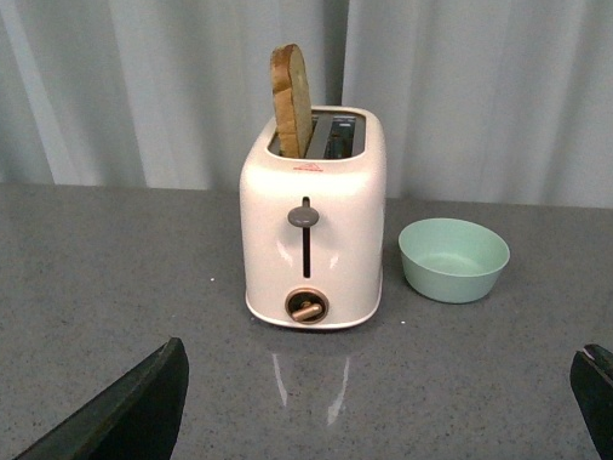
the cream rounded two-slot toaster left-right relation to gripper: left
forward gap from the jaw tips along the gripper's axis to the cream rounded two-slot toaster (inches): 10.4
